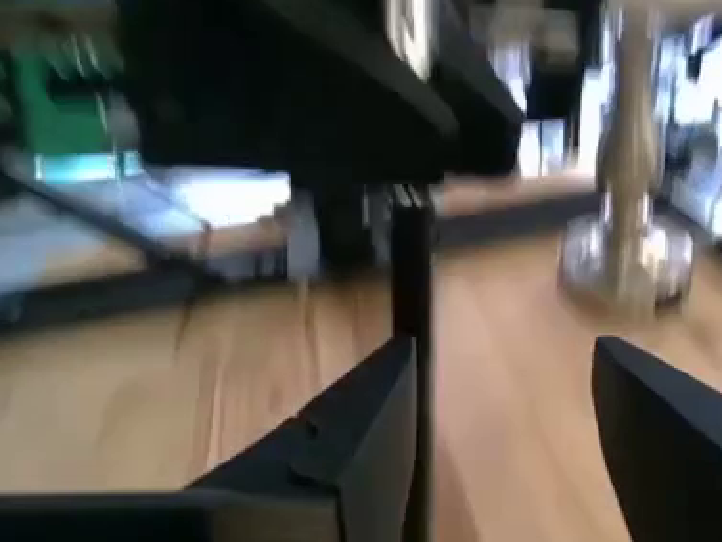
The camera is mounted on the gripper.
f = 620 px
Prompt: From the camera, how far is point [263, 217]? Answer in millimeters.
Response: roughly 809 mm

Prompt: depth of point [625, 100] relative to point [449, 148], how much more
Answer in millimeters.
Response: roughly 390 mm

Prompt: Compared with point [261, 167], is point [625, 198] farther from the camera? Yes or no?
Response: yes

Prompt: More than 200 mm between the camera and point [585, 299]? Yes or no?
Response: yes

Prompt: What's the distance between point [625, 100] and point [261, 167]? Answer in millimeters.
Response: roughly 438 mm

